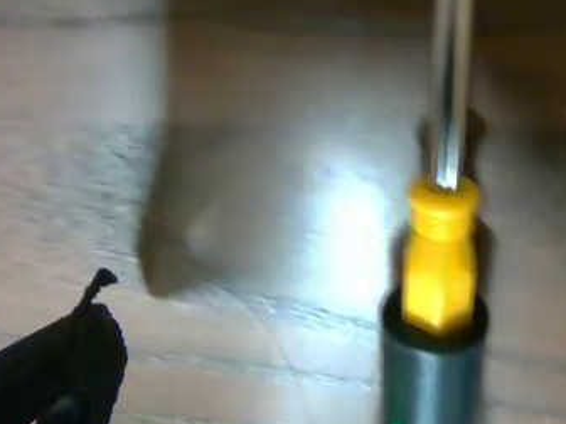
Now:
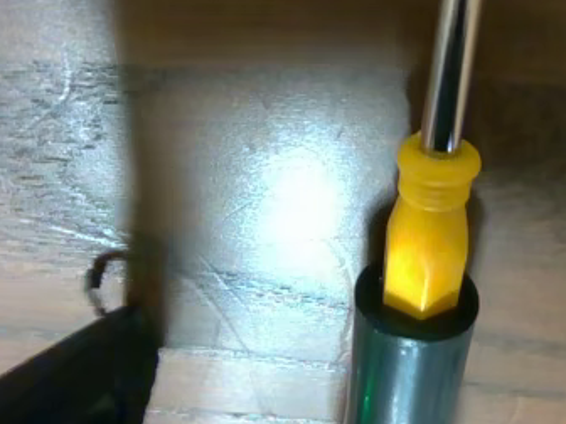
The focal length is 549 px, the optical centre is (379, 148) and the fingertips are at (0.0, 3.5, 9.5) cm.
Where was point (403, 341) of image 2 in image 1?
[421, 354]
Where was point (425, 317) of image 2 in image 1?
[441, 333]
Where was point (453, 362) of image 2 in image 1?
[471, 375]
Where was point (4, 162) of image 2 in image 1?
[92, 205]
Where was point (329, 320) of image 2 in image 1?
[362, 340]
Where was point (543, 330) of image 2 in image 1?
[560, 351]
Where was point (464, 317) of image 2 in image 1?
[477, 333]
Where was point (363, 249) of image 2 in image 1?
[388, 276]
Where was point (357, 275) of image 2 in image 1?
[385, 298]
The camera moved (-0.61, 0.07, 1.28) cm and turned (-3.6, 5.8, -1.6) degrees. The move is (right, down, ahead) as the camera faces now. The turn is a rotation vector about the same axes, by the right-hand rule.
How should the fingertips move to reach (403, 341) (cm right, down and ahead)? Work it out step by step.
Same point in image 1: (421, 354)
Lens distortion: small
Without the rotation = (421, 354) rotated by (3.6, -5.8, 1.6) degrees = (360, 315)
Parallax in x = 360 - 403 = -43 px
Pixels from centre = 360 - 379 = -19 px
Depth = (focal length * move right - pixels from centre * move ahead) / parallax = (549 * (-0.61) - (-19) * 1.28) / (-43) = (-334.89 - (-24.32)) / (-43) = -310.57 / (-43) = 7.2 cm
Right of the camera = (x - centre x) * depth / focal length = (403 - 379) * 7.2 / 549 = 0.3 cm
Down from the camera = (y - centre y) * depth / focal length = (341 - 148) * 7.2 / 549 = 2.5 cm
Offset = (right, down, depth) - fingertips = (0.3, 2.5, 7.2) - (0.0, 3.5, 9.5) = (0.3, -1.0, -2.3) cm
Between the fingers? maybe
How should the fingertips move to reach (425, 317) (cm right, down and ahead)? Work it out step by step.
Same point in image 1: (441, 333)
Lens distortion: small
Without the rotation = (441, 333) rotated by (3.6, -5.8, 1.6) degrees = (380, 295)
Parallax in x = 380 - 425 = -45 px
Pixels from centre = 380 - 379 = 1 px
Depth = (focal length * move right - pixels from centre * move ahead) / parallax = (549 * (-0.61) - 1 * 1.28) / (-45) = (-334.89 - 1.28) / (-45) = -336.17 / (-45) = 7.5 cm
Right of the camera = (x - centre x) * depth / focal length = (425 - 379) * 7.5 / 549 = 0.6 cm
Down from the camera = (y - centre y) * depth / focal length = (317 - 148) * 7.5 / 549 = 2.3 cm
Offset = (right, down, depth) - fingertips = (0.6, 2.3, 7.5) - (0.0, 3.5, 9.5) = (0.6, -1.2, -2.0) cm
Between the fingers? no
